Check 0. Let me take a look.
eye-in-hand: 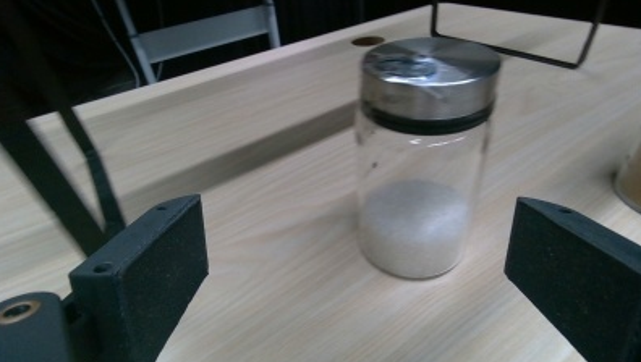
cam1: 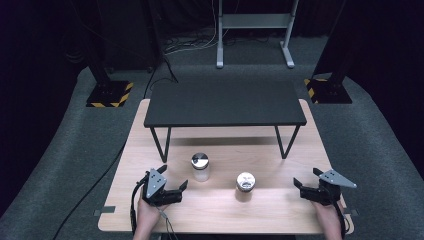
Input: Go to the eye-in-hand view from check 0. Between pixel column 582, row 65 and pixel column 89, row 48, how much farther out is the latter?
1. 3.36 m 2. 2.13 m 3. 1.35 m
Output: 3.
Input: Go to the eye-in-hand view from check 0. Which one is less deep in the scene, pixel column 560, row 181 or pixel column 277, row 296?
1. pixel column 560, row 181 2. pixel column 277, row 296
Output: 2.
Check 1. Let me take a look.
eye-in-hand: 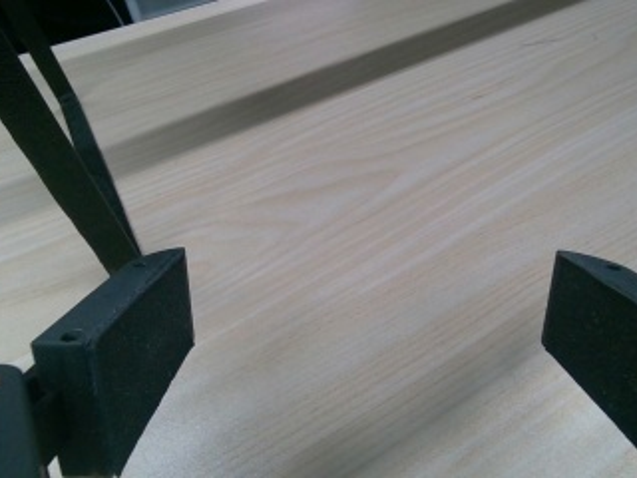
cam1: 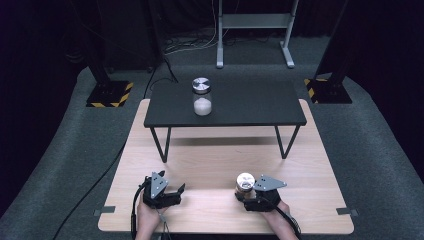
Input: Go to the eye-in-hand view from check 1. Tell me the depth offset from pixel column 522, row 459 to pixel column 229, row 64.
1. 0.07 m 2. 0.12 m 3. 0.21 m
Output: 3.
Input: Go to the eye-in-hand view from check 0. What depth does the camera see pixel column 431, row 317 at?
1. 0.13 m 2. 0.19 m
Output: 2.
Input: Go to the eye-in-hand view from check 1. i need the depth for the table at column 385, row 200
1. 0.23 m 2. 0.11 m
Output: 1.
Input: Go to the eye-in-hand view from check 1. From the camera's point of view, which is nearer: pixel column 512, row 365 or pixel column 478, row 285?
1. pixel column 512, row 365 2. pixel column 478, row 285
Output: 1.
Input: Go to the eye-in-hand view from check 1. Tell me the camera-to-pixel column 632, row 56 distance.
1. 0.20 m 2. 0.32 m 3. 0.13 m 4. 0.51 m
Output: 2.
